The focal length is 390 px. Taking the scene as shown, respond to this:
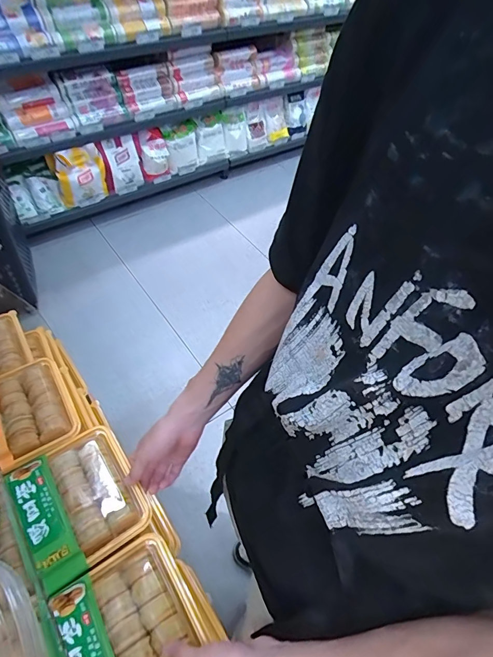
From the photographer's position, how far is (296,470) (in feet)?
1.059

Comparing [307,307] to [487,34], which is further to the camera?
[307,307]

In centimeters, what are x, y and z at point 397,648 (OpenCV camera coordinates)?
(11.1, 23.5, 28.3)

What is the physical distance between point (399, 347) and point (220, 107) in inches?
72.60

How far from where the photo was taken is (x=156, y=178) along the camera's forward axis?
1.776 m

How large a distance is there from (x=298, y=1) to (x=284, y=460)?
2.029 m

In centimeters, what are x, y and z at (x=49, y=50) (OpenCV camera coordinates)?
(-56.1, -79.2, 109.5)

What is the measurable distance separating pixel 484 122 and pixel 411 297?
8.7 centimetres

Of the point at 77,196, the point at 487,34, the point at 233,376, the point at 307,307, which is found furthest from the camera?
the point at 77,196

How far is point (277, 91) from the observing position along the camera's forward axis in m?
1.895

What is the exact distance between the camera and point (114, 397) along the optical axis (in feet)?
4.324

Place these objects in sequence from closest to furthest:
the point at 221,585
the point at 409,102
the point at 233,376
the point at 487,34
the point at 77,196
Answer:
1. the point at 487,34
2. the point at 409,102
3. the point at 233,376
4. the point at 221,585
5. the point at 77,196

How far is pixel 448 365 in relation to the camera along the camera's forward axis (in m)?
0.191

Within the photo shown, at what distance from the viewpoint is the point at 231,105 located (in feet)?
5.824

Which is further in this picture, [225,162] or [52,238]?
[225,162]

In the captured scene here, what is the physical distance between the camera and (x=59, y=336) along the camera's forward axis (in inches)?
56.98

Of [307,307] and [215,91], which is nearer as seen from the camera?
[307,307]

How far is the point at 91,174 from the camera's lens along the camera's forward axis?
1.583 meters

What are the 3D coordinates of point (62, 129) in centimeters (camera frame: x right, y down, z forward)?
(-66.5, -71.9, 139.2)

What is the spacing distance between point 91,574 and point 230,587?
0.759 metres

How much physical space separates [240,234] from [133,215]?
0.524 meters

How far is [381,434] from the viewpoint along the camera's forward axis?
0.815ft

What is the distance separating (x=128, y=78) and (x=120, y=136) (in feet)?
0.676
